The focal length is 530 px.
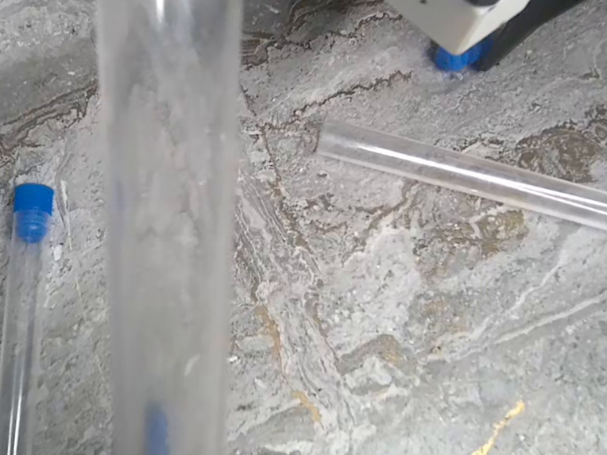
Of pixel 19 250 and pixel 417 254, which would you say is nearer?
pixel 19 250

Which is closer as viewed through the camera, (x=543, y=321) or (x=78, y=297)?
(x=78, y=297)

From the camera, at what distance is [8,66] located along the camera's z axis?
226mm

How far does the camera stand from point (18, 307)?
19.1cm

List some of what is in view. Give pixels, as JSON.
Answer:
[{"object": "tube", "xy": [169, 179]}]

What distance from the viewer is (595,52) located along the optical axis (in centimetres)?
28.0

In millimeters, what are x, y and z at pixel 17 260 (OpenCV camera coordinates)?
(-116, 12, 197)

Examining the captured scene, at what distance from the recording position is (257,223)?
0.738 ft

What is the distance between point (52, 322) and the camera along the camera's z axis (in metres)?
0.20

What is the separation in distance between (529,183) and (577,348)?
0.210ft

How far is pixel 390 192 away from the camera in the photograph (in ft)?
0.79

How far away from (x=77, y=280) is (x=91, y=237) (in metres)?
0.02

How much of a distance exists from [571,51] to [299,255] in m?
0.16

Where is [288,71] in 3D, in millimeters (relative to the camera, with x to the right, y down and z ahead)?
(-9, -68, 250)

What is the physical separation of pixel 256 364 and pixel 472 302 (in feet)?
0.29

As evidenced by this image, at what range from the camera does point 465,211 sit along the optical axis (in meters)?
0.24

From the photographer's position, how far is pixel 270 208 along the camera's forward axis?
228mm

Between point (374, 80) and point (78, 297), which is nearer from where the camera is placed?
point (78, 297)
